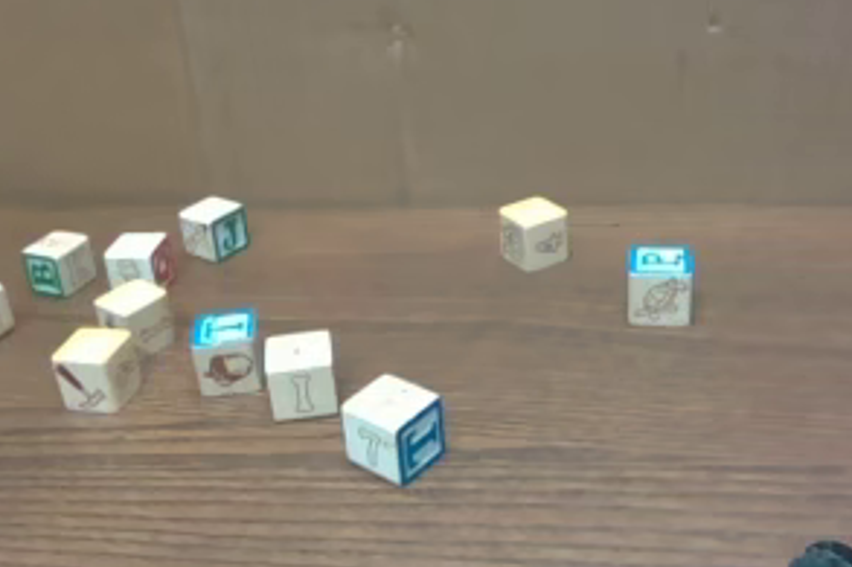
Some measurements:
Scanning the image column by column from left to right, which do you reach first, the printed cube at [394, 408] or the bee cube at [97, 359]?
Answer:
The bee cube.
If this photo were mirrored horizontally, which would appear on the left, the bee cube at [97, 359] or the printed cube at [394, 408]?
Answer:
The printed cube.
